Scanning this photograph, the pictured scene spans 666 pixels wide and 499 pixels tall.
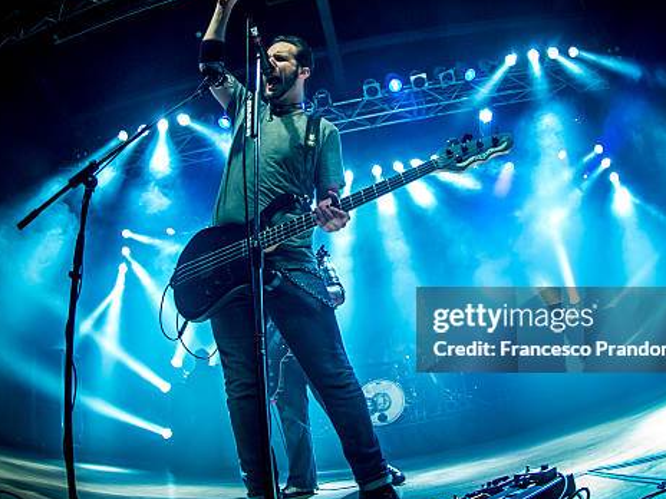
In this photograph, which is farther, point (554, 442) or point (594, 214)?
point (594, 214)

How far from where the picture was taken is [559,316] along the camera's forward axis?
29.4ft

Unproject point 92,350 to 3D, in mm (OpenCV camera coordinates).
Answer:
(-4074, 1712, 9920)

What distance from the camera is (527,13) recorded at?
8.41m

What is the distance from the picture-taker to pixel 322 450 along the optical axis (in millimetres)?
7705

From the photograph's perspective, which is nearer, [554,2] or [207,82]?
[207,82]

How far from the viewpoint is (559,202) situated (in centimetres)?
1047

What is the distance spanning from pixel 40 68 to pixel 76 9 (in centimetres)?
195

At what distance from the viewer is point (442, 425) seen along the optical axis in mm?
7987

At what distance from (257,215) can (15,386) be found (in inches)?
316

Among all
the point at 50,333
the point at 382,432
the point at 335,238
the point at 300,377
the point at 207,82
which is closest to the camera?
the point at 207,82

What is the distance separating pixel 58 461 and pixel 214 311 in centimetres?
492

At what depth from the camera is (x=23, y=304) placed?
29.5 ft

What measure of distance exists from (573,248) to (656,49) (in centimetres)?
393

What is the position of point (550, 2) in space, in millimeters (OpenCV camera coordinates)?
(3139, -3573, 8253)

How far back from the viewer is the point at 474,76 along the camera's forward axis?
8.21 m

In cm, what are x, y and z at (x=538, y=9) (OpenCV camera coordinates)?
(301, -352, 837)

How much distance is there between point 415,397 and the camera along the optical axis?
803 centimetres

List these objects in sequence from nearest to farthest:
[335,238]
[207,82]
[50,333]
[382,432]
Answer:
1. [207,82]
2. [382,432]
3. [50,333]
4. [335,238]

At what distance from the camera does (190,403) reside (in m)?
8.43

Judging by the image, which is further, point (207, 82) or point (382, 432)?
point (382, 432)

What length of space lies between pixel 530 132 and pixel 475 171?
116cm

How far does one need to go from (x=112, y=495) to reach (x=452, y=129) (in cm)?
796
